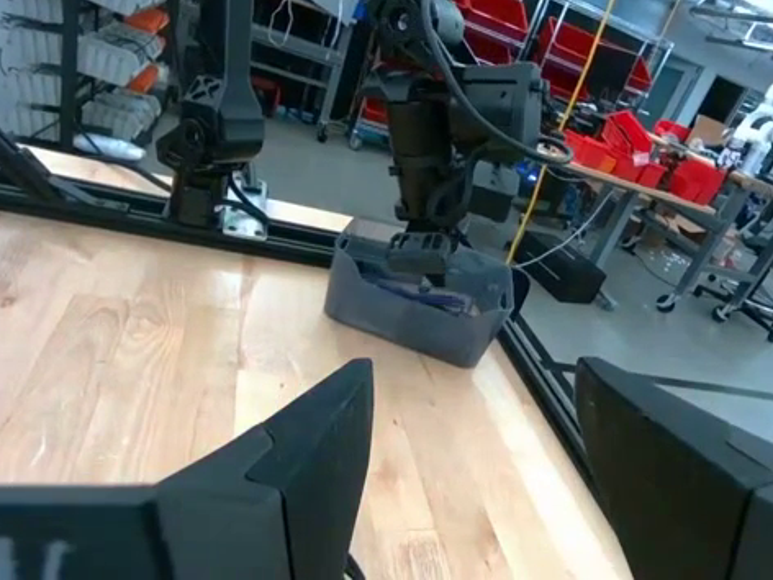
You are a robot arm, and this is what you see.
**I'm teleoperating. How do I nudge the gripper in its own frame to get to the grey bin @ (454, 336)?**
0.8 in right, 7.0 in down, 15.1 in forward

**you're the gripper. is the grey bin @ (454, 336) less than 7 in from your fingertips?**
no

